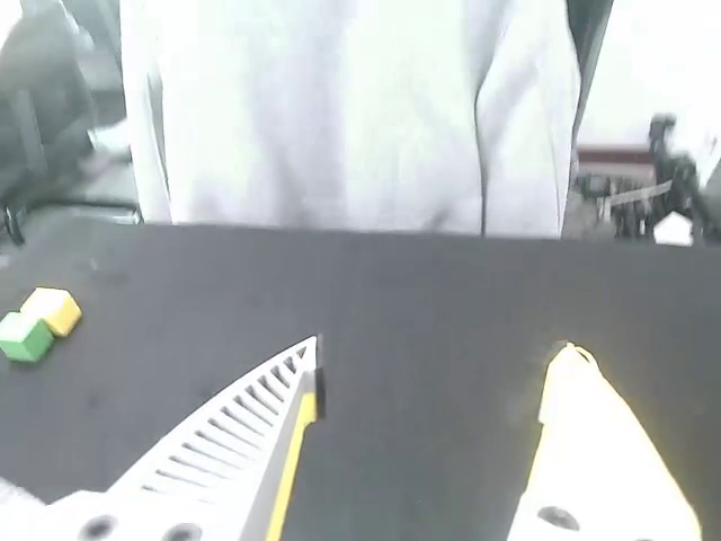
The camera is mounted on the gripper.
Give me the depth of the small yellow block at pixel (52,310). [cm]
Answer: 49 centimetres
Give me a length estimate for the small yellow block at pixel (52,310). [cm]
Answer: 5 centimetres
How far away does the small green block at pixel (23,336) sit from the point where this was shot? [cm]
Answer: 47 centimetres
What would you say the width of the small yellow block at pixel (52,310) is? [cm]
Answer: 4 centimetres
